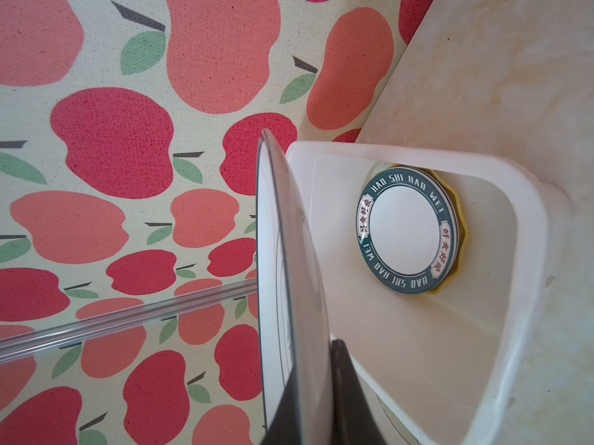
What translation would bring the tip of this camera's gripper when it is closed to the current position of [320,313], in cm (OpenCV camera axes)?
(-0.1, -2.0, -1.6)

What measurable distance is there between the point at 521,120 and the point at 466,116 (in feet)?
0.211

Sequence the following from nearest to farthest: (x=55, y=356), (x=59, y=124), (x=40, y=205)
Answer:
(x=59, y=124), (x=40, y=205), (x=55, y=356)

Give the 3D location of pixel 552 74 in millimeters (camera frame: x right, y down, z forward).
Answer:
(264, -143, 226)

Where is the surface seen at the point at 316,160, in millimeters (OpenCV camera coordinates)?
(34, -94, 395)

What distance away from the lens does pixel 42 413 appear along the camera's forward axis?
59.2 centimetres

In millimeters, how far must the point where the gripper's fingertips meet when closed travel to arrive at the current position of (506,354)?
134

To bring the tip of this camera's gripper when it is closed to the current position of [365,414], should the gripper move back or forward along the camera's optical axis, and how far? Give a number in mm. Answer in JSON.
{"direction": "back", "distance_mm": 35}

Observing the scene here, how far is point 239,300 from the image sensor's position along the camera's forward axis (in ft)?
2.793

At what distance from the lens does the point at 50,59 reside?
287 mm

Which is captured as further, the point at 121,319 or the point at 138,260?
the point at 121,319

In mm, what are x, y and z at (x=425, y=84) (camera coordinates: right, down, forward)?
(195, -194, 350)

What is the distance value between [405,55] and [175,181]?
436mm

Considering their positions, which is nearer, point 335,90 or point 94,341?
point 335,90

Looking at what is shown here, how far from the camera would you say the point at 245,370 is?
0.739 metres

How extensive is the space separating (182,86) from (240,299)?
0.654m

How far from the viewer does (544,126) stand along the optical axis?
0.777 ft

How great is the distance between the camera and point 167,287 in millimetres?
718

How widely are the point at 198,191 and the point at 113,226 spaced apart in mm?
161

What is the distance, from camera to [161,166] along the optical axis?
42.8 centimetres

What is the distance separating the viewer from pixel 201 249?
2.102ft

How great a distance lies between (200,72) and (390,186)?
1.023ft

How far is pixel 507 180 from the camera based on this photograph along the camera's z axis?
134 millimetres

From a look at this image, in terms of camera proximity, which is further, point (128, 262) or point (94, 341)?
point (94, 341)

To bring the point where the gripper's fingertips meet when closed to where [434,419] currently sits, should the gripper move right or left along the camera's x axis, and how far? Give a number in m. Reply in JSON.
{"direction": "right", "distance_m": 0.113}

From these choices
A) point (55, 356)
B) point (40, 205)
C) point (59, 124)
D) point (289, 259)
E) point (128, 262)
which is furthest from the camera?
point (55, 356)

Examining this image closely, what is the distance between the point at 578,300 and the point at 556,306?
2.0 centimetres
